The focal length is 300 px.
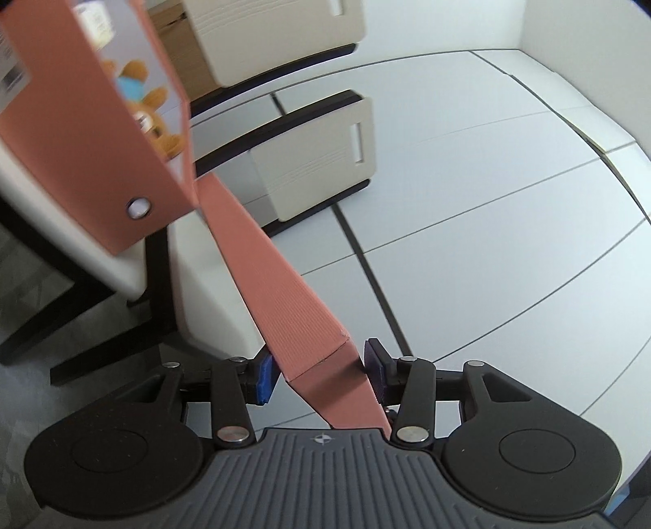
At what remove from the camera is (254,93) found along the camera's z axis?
1.295 m

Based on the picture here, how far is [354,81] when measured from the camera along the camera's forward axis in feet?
4.137

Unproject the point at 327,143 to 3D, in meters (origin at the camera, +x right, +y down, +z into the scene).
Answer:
(0.011, -0.317, 0.697)

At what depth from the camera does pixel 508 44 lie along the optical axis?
1376mm

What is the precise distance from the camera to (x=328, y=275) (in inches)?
32.21

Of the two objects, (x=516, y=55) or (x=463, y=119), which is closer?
(x=463, y=119)

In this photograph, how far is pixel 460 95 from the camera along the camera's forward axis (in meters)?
1.118

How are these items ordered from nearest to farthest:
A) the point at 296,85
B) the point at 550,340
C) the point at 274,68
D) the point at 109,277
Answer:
the point at 109,277 < the point at 274,68 < the point at 550,340 < the point at 296,85

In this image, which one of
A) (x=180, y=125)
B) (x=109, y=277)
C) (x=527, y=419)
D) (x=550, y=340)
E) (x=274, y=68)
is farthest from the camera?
(x=550, y=340)

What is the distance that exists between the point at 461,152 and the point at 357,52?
0.844 m

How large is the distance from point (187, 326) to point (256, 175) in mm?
785

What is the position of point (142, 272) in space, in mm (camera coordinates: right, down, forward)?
(-216, -2, 319)

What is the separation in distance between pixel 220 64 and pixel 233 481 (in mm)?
583

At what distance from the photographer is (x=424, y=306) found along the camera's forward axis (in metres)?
0.745

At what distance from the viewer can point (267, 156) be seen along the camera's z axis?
64.1 centimetres

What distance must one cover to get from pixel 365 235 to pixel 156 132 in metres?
0.653

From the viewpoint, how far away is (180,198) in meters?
0.231

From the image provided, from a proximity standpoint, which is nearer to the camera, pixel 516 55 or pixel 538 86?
pixel 538 86

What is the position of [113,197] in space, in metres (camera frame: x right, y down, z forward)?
(-0.168, -0.061, 0.198)

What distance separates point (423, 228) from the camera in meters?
0.843

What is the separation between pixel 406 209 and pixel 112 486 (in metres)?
0.921

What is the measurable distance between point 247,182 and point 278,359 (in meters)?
1.011
